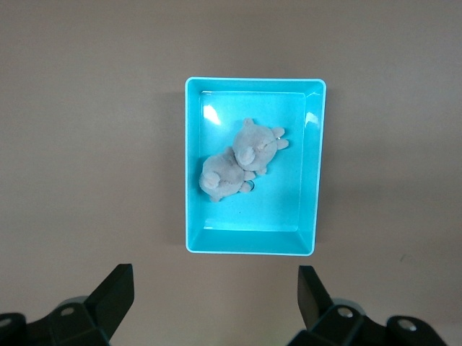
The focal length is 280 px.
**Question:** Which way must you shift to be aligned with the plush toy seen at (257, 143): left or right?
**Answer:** right

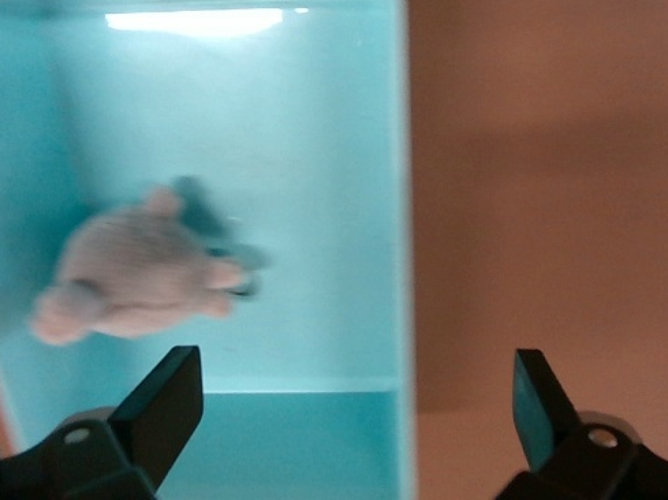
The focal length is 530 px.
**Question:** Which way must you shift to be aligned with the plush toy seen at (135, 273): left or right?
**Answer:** left

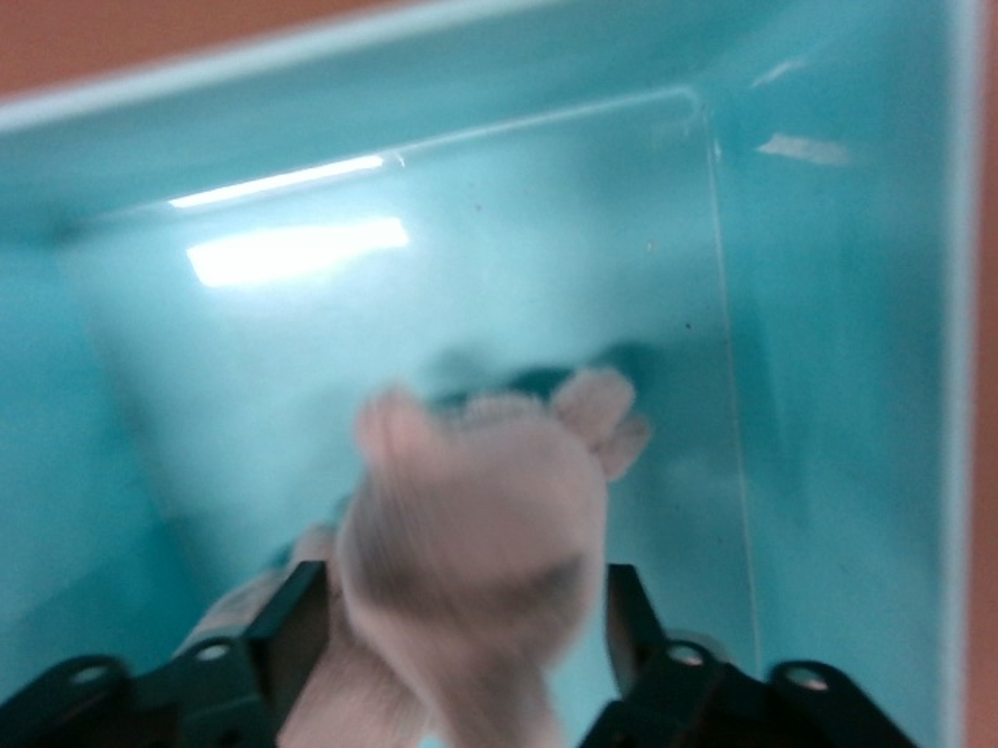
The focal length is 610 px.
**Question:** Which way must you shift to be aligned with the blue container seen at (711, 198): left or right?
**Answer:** right

